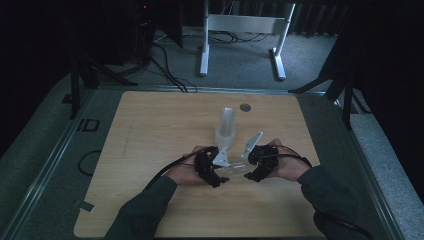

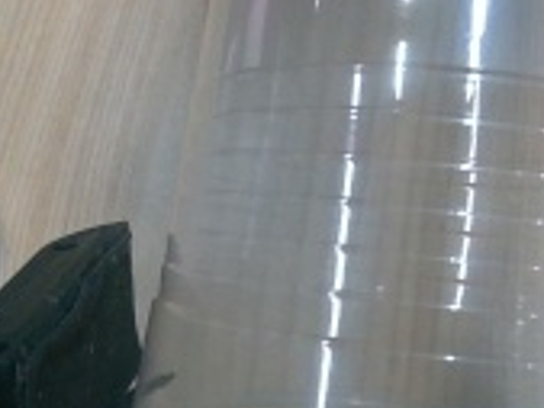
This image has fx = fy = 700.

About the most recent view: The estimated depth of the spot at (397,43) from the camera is 2.8 inches.
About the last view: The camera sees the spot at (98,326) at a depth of 3.4 inches.
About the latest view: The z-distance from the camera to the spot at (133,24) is 8.0 inches.
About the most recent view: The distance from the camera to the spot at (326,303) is 2.7 inches.
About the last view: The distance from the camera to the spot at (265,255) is 2.9 inches.
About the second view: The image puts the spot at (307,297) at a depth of 2.8 inches.
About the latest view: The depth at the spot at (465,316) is 2.6 inches.
